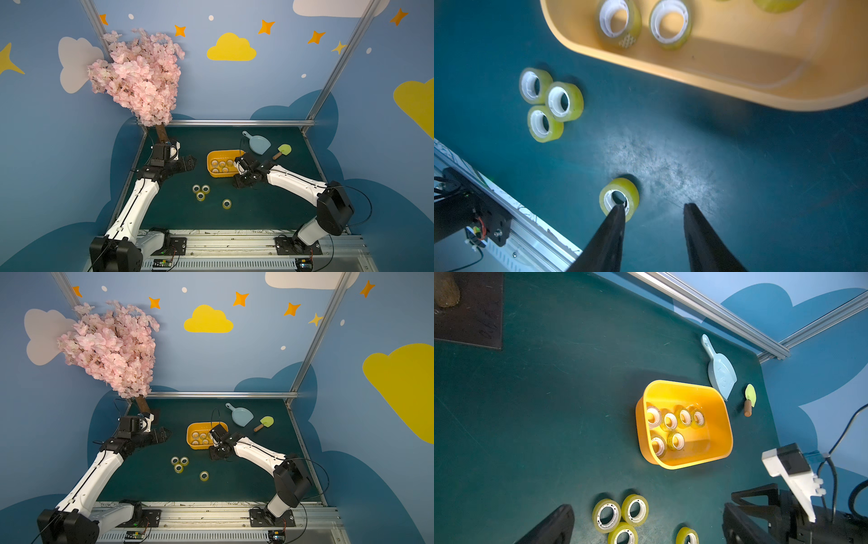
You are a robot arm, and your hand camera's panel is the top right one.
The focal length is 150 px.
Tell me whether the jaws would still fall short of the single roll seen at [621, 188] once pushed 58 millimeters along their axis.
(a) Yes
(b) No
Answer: a
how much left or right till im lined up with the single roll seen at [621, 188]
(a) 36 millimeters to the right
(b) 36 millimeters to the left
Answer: b
